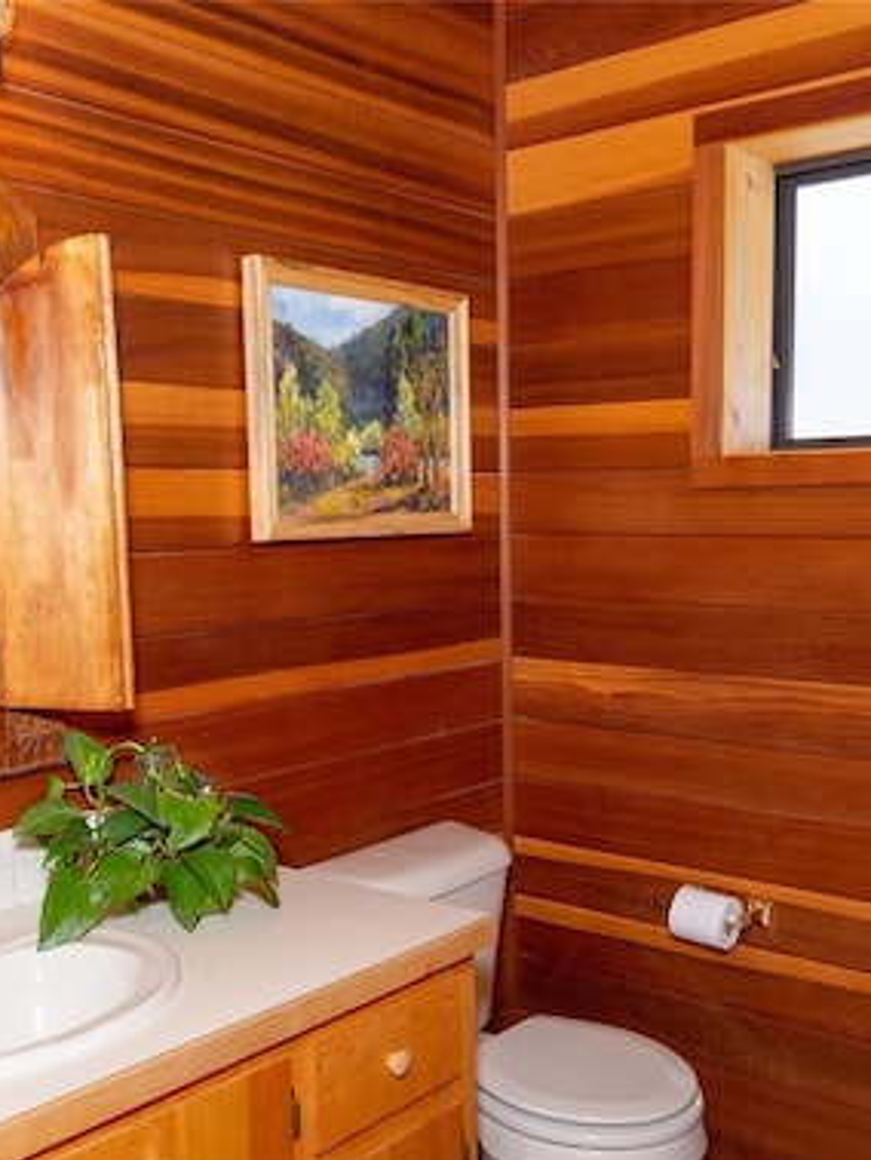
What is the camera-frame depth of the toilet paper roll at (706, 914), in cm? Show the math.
Edge pixels: (668, 906), (745, 928)
Actual size across the line of sight ≈ 15.8 cm
Size in the image = √((745 - 668)² + (928 - 906)²) = 80 px
Focal length ≈ 1260 px
Distance = focal length × actual size / size in the image = 1260 × 15.8 / 80 = 248.8 cm
